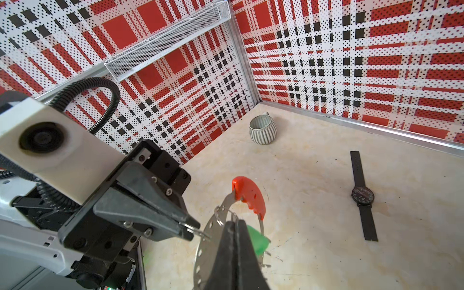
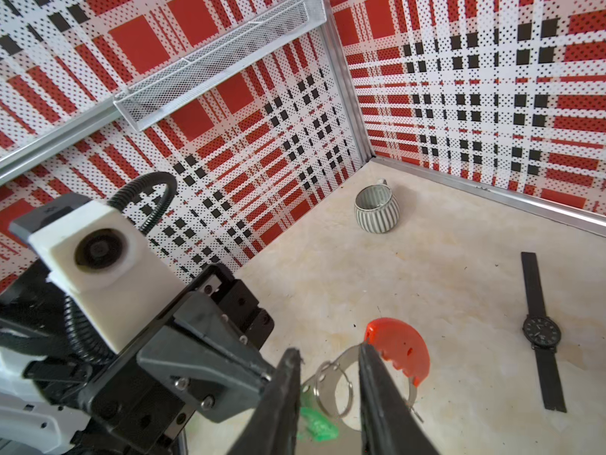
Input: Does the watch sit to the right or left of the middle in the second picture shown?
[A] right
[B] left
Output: [A]
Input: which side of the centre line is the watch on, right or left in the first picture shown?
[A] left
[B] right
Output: [B]
